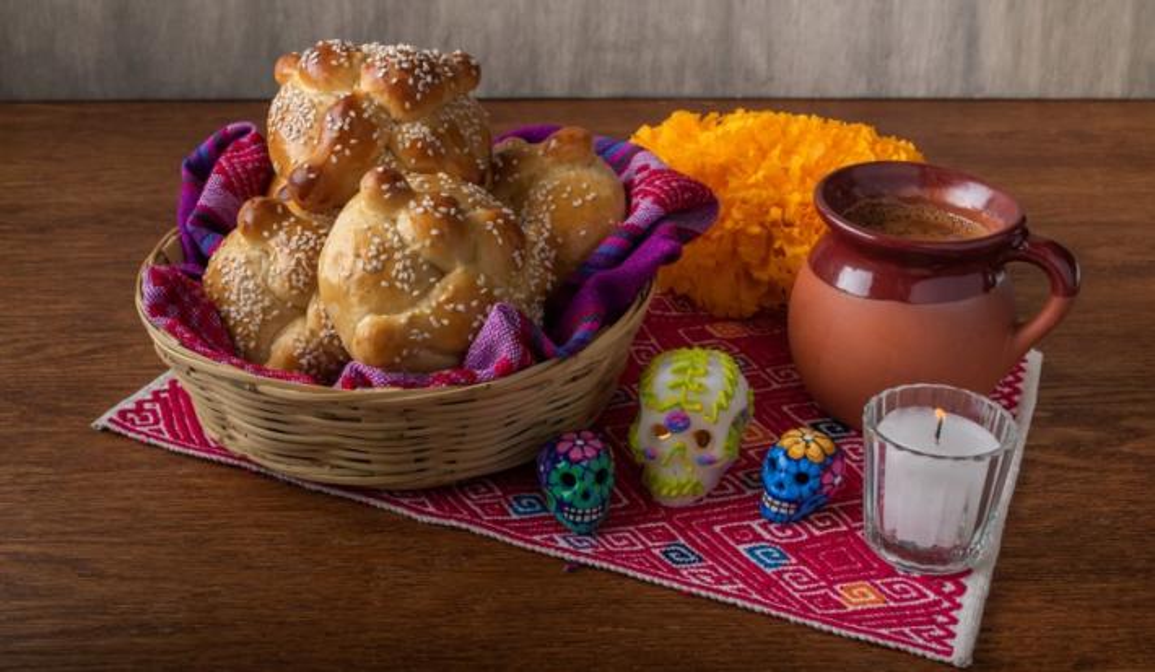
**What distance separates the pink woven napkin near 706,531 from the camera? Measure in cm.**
Depth: 72.2 cm.

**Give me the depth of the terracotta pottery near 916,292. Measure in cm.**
Depth: 74.8 cm.

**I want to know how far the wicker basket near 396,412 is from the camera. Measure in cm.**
Estimated at 71.1 cm.

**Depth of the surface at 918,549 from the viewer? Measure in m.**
Roughly 0.699 m.

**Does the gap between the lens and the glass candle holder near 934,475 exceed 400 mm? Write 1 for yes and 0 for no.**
1

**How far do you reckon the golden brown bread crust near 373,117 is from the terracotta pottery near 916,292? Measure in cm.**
Best guess: 23.0 cm.

